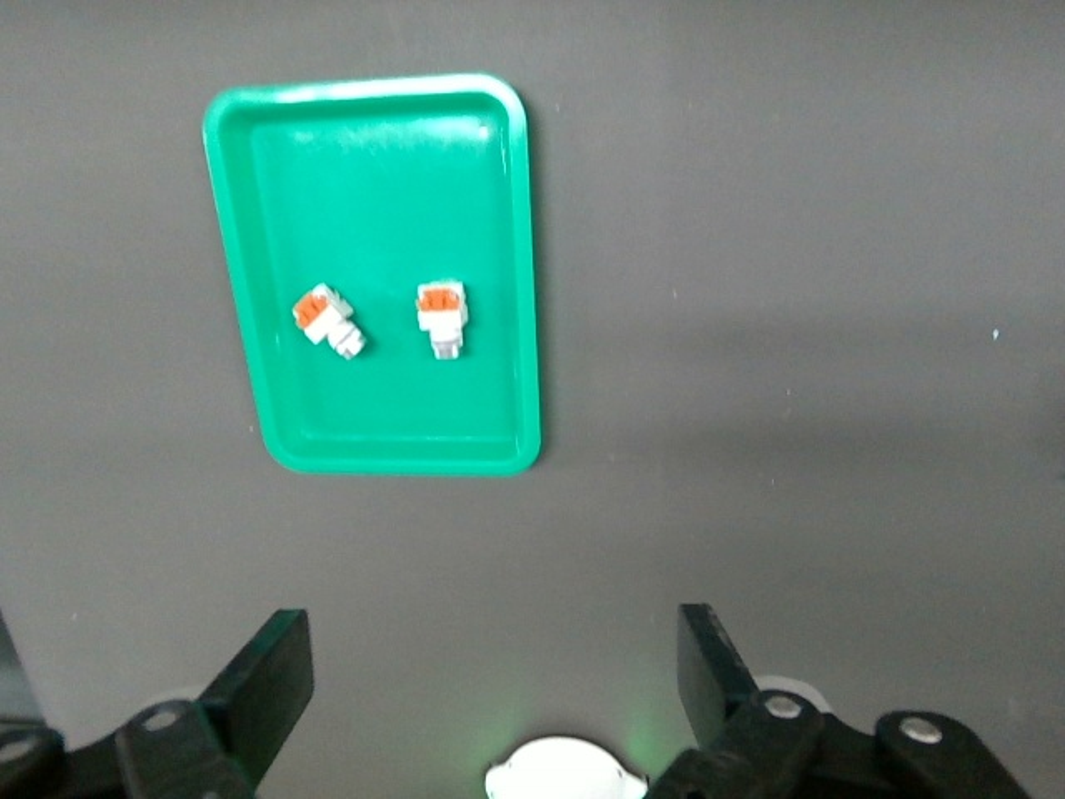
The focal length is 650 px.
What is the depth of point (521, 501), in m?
0.630
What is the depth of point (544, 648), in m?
0.689
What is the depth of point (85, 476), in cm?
68.1
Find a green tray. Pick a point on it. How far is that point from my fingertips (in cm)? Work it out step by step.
Where the fingertips would meet: at (497, 650), depth ≈ 16.4 cm
Green tray: at (371, 190), depth ≈ 54.3 cm
Ahead = object depth − fingertip depth = 54.3 − 16.4 = 37.9 cm
Right of the fingertips ≈ -12.9 cm
Down from the fingertips ≈ -24.5 cm
Distance = √(ahead² + right² + down²) = √(37.9² + (-12.9)² + (-24.5)²) = 46.9 cm
